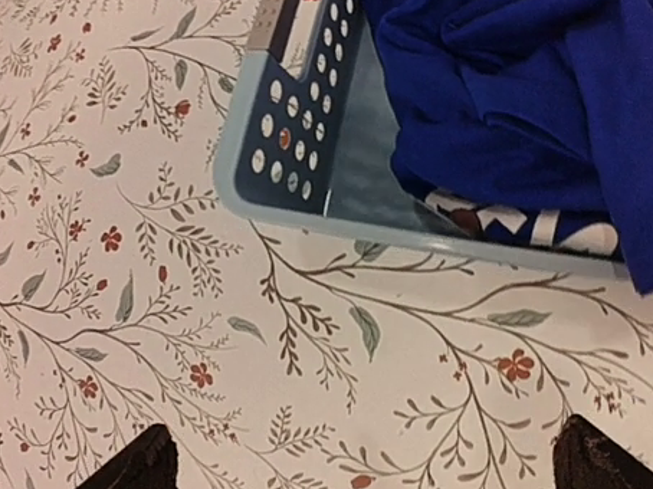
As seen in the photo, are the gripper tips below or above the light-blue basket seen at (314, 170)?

Below.

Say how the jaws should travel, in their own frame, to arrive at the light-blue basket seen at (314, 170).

Left by 2.2 cm, up by 0.1 cm and forward by 15.5 cm.

